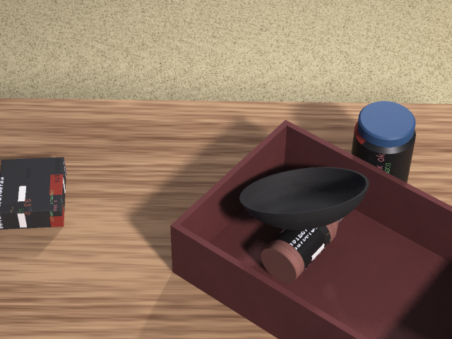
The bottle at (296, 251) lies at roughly 1087 mm from the camera.
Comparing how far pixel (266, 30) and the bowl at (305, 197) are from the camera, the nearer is the bowl at (305, 197).
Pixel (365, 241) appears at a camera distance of 1152 mm.
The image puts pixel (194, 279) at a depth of 1102 mm.
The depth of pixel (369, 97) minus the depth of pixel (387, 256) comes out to 1181 mm.
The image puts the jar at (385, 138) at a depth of 1120 mm.
